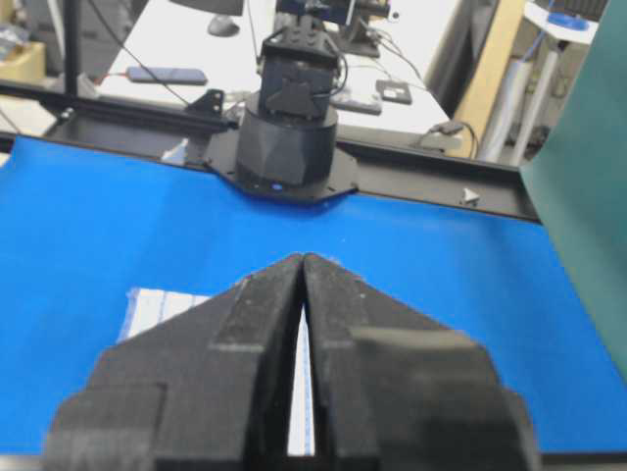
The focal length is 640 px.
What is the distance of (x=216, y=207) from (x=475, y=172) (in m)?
0.42

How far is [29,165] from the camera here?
75.6 centimetres

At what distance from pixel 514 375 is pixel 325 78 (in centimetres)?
34.7

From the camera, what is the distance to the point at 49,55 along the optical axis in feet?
9.51

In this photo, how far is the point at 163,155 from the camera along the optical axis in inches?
33.10

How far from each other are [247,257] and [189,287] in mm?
82

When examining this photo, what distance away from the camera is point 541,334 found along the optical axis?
2.085ft

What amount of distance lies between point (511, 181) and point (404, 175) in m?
0.17

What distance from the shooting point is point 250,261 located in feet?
2.15

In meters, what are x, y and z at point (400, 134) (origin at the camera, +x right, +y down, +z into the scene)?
(0.155, -0.187, 1.084)

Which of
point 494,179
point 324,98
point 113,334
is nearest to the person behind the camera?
point 113,334

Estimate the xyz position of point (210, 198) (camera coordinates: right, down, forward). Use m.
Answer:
(-0.117, -0.054, 0.753)

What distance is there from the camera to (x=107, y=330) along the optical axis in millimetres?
541

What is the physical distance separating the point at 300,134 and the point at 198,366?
64.6 cm

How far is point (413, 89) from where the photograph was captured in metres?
1.30

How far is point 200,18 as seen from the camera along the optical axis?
1522 mm

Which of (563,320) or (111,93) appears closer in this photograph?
(563,320)

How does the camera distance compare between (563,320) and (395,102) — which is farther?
(395,102)

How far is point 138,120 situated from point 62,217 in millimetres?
299

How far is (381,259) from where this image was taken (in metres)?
0.70

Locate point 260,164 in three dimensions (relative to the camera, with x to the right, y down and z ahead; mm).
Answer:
(-57, -93, 738)

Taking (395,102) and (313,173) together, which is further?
(395,102)

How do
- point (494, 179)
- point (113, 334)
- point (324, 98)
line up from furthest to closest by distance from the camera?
point (494, 179) > point (324, 98) > point (113, 334)
